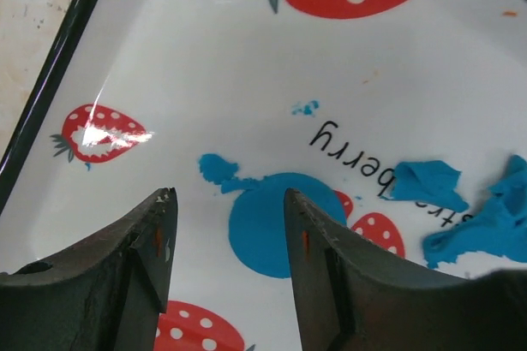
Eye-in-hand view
Does the white strawberry tray at x=332, y=68 lie on the left-hand or right-hand side of the gripper?
Options: left | right

right

how far is the hand from the smooth round blue dumpling wrapper at x=259, y=243 at the finger tips
Options: 10 centimeters | 6 centimeters

6 centimeters

How far should the end effector advance along its axis to be level with the white strawberry tray at x=332, y=68?
Options: 4 centimeters | 6 centimeters

6 centimeters

